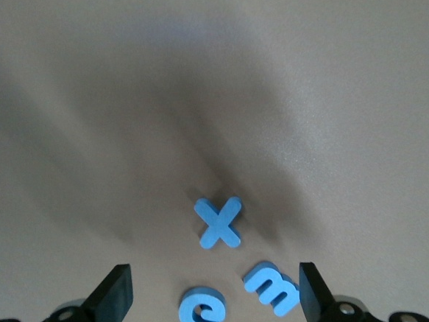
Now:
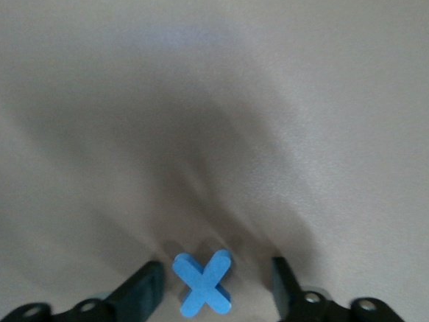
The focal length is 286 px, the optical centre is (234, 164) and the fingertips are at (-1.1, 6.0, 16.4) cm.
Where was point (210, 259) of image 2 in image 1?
[224, 203]
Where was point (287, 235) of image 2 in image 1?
[288, 187]
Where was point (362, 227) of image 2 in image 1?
[352, 183]
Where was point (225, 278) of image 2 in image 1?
[236, 219]
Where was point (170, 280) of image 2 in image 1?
[191, 219]
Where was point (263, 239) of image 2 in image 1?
[267, 190]
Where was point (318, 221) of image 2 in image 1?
[315, 176]
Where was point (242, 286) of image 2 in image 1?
[249, 226]
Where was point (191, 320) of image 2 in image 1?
[208, 252]
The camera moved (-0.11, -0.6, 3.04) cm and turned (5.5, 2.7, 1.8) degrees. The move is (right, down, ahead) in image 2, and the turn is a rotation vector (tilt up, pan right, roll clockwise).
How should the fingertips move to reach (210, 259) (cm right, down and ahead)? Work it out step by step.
In image 1: (224, 203)
Lens distortion: small
Corrected for the turn = (224, 203) rotated by (-5.5, -2.7, -1.8) degrees = (212, 232)
Disparity in y = 232 − 259 = -27 px
Pixels from centre = 232 − 164 = 68 px
Depth = (focal length × move down − pixels from centre × move ahead) ÷ disparity = (286 × (-0.6) − 68 × 3.04) ÷ (-27) = (-171.6 − 206.72) ÷ (-27) = -378.32 ÷ (-27) = 14.0 cm
Right of the camera = (x − centre x) × depth ÷ focal length = (210 − 234) × 14.0 ÷ 286 = -1.2 cm
Down from the camera = (y − centre y) × depth ÷ focal length = (259 − 164) × 14.0 ÷ 286 = 4.7 cm
Offset = (right, down, depth) − fingertips = (-1.2, 4.7, 14.0) − (-1.1, 6.0, 16.4) = (-0.1, -1.3, -2.4) cm
Between the fingers? maybe
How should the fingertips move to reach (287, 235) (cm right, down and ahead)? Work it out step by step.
In image 1: (288, 187)
Lens distortion: small
Corrected for the turn = (288, 187) rotated by (-5.5, -2.7, -1.8) degrees = (276, 213)
Disparity in y = 213 − 235 = -22 px
Pixels from centre = 213 − 164 = 49 px
Depth = (focal length × move down − pixels from centre × move ahead) ÷ disparity = (286 × (-0.6) − 49 × 3.04) ÷ (-22) = (-171.6 − 148.96) ÷ (-22) = -320.56 ÷ (-22) = 14.6 cm
Right of the camera = (x − centre x) × depth ÷ focal length = (287 − 234) × 14.6 ÷ 286 = 2.7 cm
Down from the camera = (y − centre y) × depth ÷ focal length = (235 − 164) × 14.6 ÷ 286 = 3.6 cm
Offset = (right, down, depth) − fingertips = (2.7, 3.6, 14.6) − (-1.1, 6.0, 16.4) = (3.8, -2.4, -1.8) cm
Between the fingers? no
